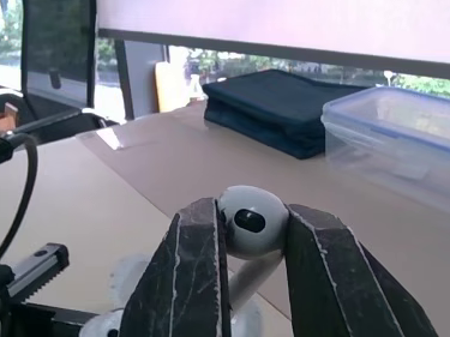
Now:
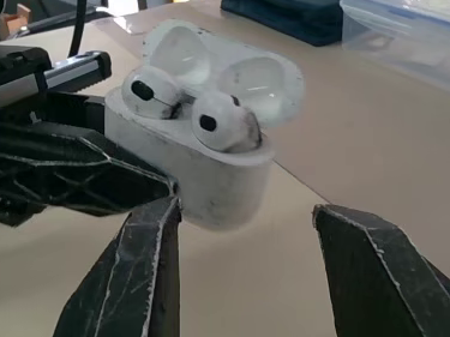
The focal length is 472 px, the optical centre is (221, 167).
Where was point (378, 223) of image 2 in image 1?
on the gripper
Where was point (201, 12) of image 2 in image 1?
[184, 124]
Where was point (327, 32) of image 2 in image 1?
[310, 146]
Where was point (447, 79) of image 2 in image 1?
[434, 196]
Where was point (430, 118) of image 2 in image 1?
[421, 239]
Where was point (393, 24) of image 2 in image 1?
[375, 141]
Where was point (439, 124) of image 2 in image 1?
[432, 246]
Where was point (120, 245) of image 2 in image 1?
on the gripper
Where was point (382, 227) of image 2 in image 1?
on the gripper
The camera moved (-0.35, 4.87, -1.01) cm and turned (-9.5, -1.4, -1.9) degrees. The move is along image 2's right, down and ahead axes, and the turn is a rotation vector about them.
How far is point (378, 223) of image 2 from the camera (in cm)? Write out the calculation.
Match in image 1: it moves with the camera, so can't triangulate
Estimated depth ≈ 8.0 cm
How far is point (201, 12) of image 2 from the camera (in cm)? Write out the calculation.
Match in image 1: (184, 124)
Lens distortion: small
Without the rotation = (184, 124) rotated by (9.5, 1.4, 1.9) degrees = (197, 42)
Parallax in y = 42 - 12 = 30 px
Pixels from centre = 42 - 167 = -125 px
Depth = (focal length * move down - pixels from centre * move ahead) / parallax = (472 * 4.87 - (-125) * (-1.01)) / 30 = (2298.64 - 126.25) / 30 = 2172.39 / 30 = 72.4 cm
